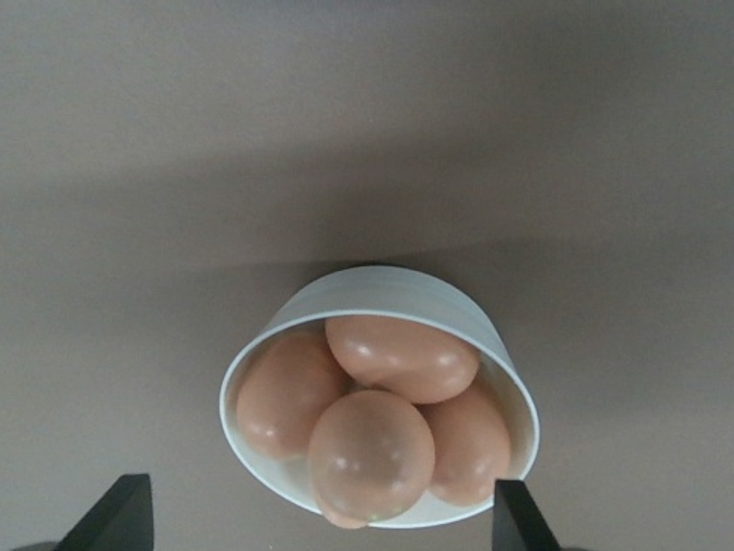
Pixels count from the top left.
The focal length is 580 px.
Operator: From pixel (304, 378), how far is the bowl at (393, 294)? Tell me briefly.
Robot: approx 4.8 centimeters
Operator: What's the depth of pixel (265, 315) in this frame? Tell me briefly.
Robot: 25.1 centimeters.
Operator: Need depth of pixel (106, 207) from the camera. Tell me briefly.
Robot: 22.9 centimeters, roughly.
Operator: Work out which of pixel (679, 467) and the bowl at (393, 294) is closer to the camera. Tell me briefly.
Robot: The nearer one is the bowl at (393, 294).
Operator: What depth would a depth sensor at the camera report for pixel (304, 378)? Tell me briefly.
Robot: Maybe 21.5 centimeters.
Operator: Find the depth of pixel (546, 155). Tell me briefly.
Robot: About 19.7 centimeters from the camera.
